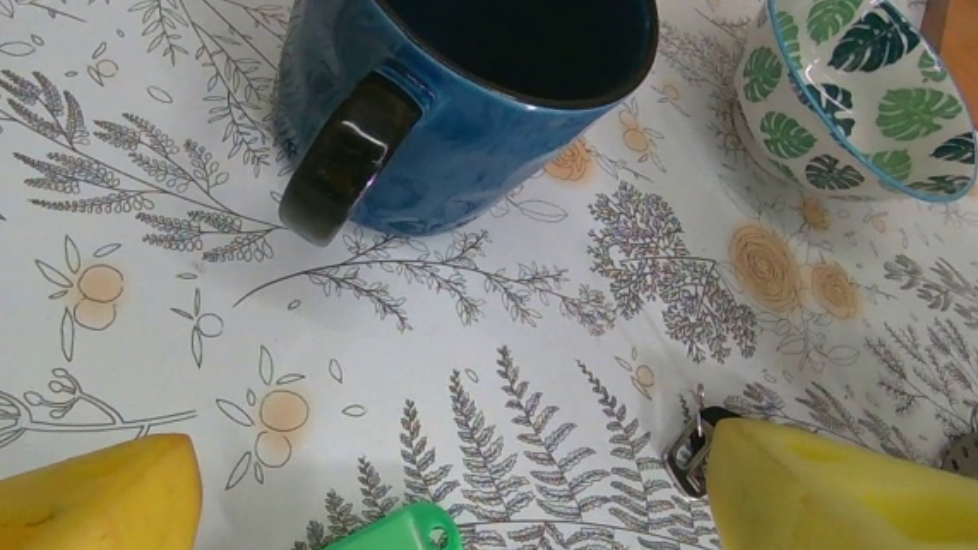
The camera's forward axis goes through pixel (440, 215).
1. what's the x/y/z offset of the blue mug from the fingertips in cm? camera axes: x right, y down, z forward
(0.9, -9.9, 12.5)
